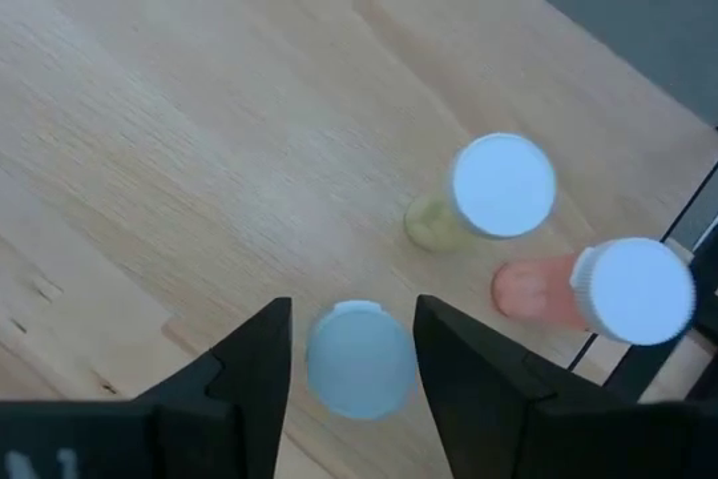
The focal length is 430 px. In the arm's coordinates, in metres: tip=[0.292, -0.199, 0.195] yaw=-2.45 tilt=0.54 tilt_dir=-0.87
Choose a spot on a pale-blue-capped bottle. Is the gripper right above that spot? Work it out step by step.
Pale-blue-capped bottle: at (358, 358)
Where the gripper would land: (357, 317)
Offset right in the image ≈ -0.001 m
Offset up in the image ≈ -0.009 m
Image right, in the arm's axes = (cos(yaw), sin(yaw)) = (cos(-2.45), sin(-2.45)) = (-0.770, -0.638)
Image up, in the arm's axes = (-sin(yaw), cos(yaw)) = (0.638, -0.770)
Move = offset right × image right + offset up × image up = -0.001 × (-0.770, -0.638) + (-0.009) × (0.638, -0.770) = (-0.005, 0.008) m
Target = tip + move = (0.292, -0.199) + (-0.005, 0.008) = (0.287, -0.191) m
Length of the move = √((-0.005)² + 0.008²) = 0.009 m
Lined up (within 0.02 m)? 0.009 < 0.02, so yes
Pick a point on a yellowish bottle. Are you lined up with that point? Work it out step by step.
Yellowish bottle: at (488, 193)
Where the gripper would land: (357, 317)
Offset right in the image ≈ 0.031 m
Offset up in the image ≈ 0.030 m
Image right, in the arm's axes = (cos(yaw), sin(yaw)) = (cos(-2.45), sin(-2.45)) = (-0.770, -0.638)
Image up, in the arm's axes = (-sin(yaw), cos(yaw)) = (0.638, -0.770)
Move = offset right × image right + offset up × image up = 0.031 × (-0.770, -0.638) + 0.030 × (0.638, -0.770) = (-0.005, -0.043) m
Target = tip + move = (0.292, -0.199) + (-0.005, -0.043) = (0.287, -0.242) m
Length of the move = √((-0.005)² + (-0.043)²) = 0.043 m
Lined up (within 0.02 m)? 0.043 ≥ 0.02, so no
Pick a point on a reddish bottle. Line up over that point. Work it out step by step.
Reddish bottle: at (608, 289)
Where the gripper would land: (357, 317)
Offset right in the image ≈ 0.061 m
Offset up in the image ≈ 0.006 m
Image right, in the arm's axes = (cos(yaw), sin(yaw)) = (cos(-2.45), sin(-2.45)) = (-0.770, -0.638)
Image up, in the arm's axes = (-sin(yaw), cos(yaw)) = (0.638, -0.770)
Move = offset right × image right + offset up × image up = 0.061 × (-0.770, -0.638) + 0.006 × (0.638, -0.770) = (-0.043, -0.044) m
Target = tip + move = (0.292, -0.199) + (-0.043, -0.044) = (0.249, -0.243) m
Length of the move = √((-0.043)² + (-0.044)²) = 0.062 m
Lined up to begin with (within 0.02 m)? 0.062 ≥ 0.02, so no
